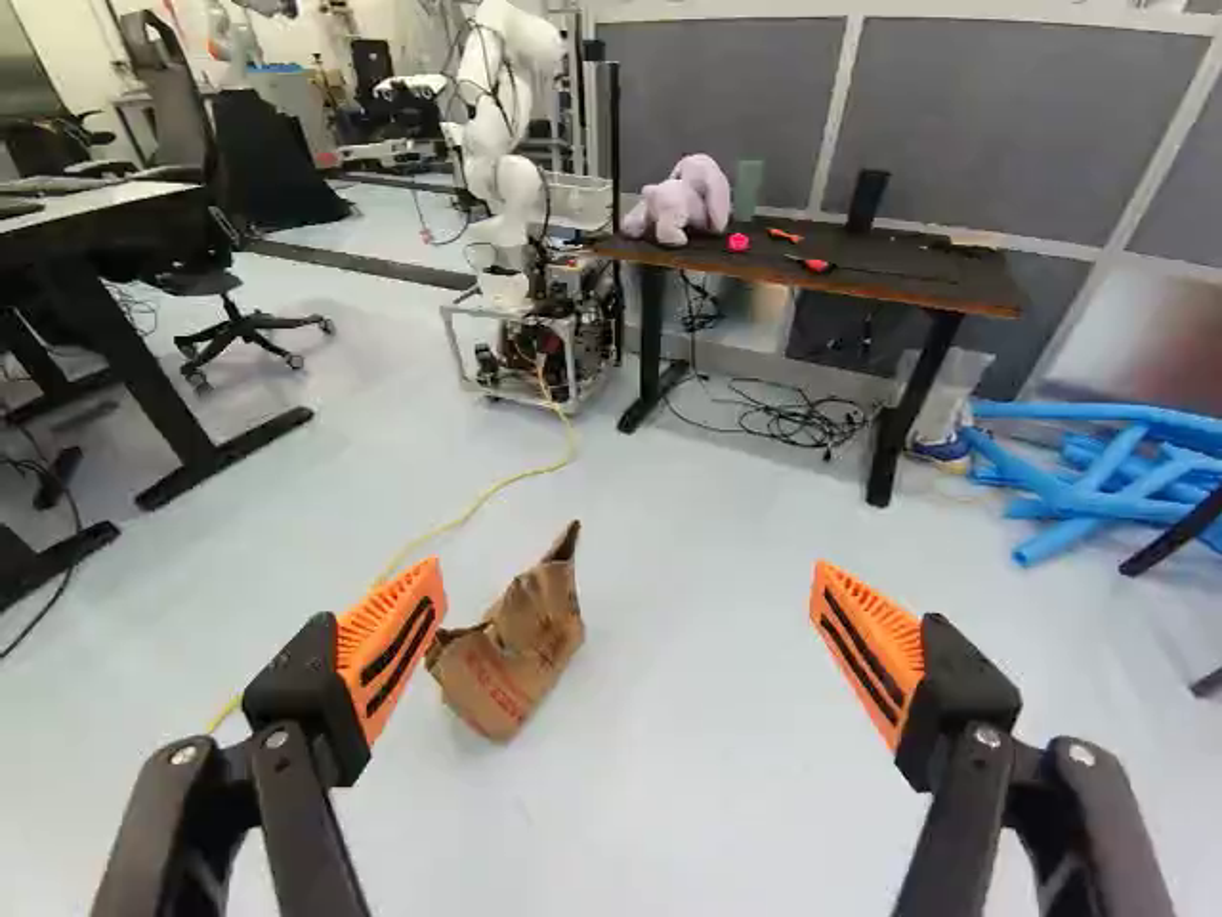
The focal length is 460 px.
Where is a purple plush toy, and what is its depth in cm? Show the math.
Position in the image: (694, 199)
Edges: (622, 219), (728, 187)
Apparent size = sqrt((728 - 622)**2 + (219 - 187)**2) = 111 px
Actual size ~ 31.2 cm
Depth = focal length * actual size / apparent size = 460 * 31.2 / 111 = 129.3 cm
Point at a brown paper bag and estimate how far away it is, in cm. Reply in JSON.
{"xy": [499, 667], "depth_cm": 86.0}
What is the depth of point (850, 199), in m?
1.47
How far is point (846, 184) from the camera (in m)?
1.45
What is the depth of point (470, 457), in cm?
160.1
